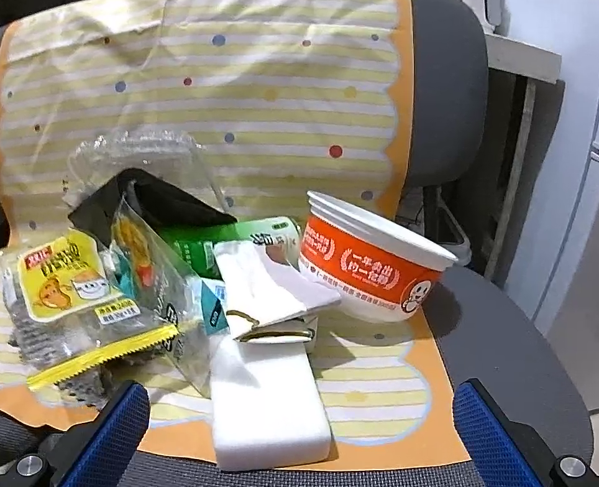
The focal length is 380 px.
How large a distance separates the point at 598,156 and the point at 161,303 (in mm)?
585

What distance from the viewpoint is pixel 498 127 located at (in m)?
0.627

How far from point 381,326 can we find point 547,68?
0.493 metres

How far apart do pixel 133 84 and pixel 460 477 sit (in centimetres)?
51.4

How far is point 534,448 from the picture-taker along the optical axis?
0.069 m

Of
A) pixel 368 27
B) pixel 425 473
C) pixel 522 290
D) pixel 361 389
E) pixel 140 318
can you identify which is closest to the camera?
pixel 425 473

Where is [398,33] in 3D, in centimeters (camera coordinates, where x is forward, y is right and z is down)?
(40.3, 11.8, -25.6)

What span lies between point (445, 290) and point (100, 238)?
0.353m

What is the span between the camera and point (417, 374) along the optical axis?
0.282 meters

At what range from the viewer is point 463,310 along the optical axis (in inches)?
13.91

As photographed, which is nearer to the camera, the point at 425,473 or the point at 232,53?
the point at 425,473

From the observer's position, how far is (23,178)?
453 mm

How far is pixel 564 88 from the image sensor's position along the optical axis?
1.592 ft

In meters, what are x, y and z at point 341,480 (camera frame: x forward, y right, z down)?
(0.201, 0.026, 0.144)

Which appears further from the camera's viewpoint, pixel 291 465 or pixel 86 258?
pixel 86 258

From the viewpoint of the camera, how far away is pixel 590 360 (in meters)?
0.587

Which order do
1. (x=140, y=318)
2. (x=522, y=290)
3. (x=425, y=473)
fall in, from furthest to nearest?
(x=522, y=290) → (x=140, y=318) → (x=425, y=473)

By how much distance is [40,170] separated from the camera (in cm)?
45.1

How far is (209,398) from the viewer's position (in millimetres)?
253

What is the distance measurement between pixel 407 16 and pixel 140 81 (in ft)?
1.095

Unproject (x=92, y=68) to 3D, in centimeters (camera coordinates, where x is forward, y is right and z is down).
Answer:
(41.0, -26.7, -23.4)

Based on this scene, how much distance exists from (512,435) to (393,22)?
18.09 inches

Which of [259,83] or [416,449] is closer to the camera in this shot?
[416,449]
